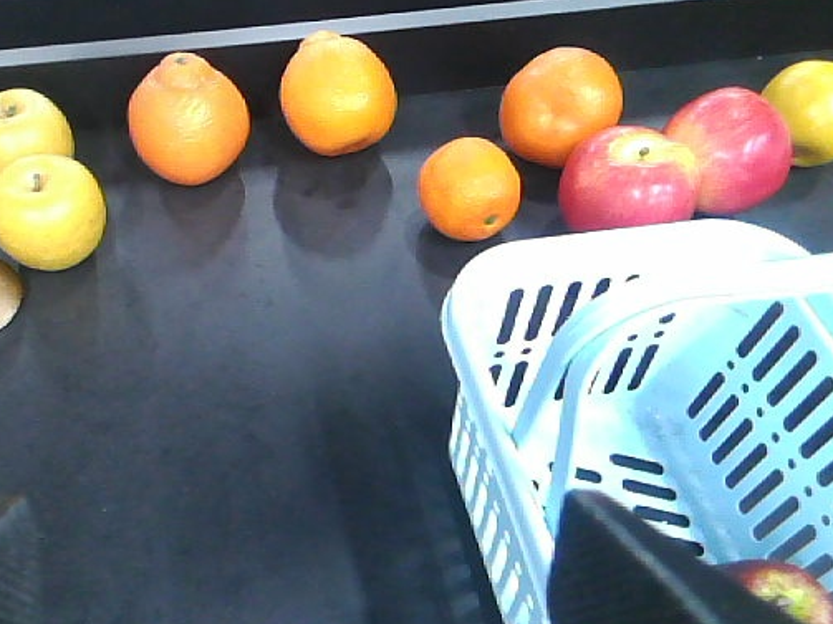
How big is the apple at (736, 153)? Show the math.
Actual span ~ 9.0 cm
Edge pixels: (710, 91), (758, 204)
Span in pixels = sqrt((758 - 710)**2 + (204 - 91)**2) = 123 px
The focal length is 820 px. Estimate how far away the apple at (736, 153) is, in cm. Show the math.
Depth = focal length * actual span / span in pixels = 820 * 9.0 / 123 = 60.0 cm
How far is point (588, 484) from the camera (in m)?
0.48
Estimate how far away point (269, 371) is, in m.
0.56
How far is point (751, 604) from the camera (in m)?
0.09
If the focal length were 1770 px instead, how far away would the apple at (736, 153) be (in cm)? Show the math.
Depth = focal length * actual span / span in pixels = 1770 * 9.0 / 123 = 129.5 cm
